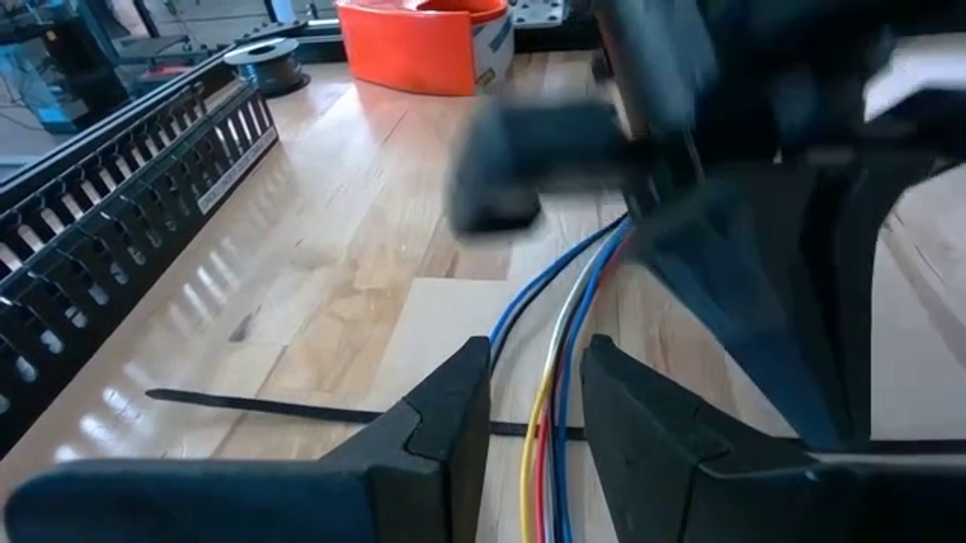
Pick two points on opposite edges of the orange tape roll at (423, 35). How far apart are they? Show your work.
True span ~ 15.4 cm
Edges: (346, 48), (513, 48)
Apparent span = 513 - 346 = 167 px
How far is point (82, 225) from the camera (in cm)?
21.5
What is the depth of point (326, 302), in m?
0.229
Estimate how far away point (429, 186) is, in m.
0.300
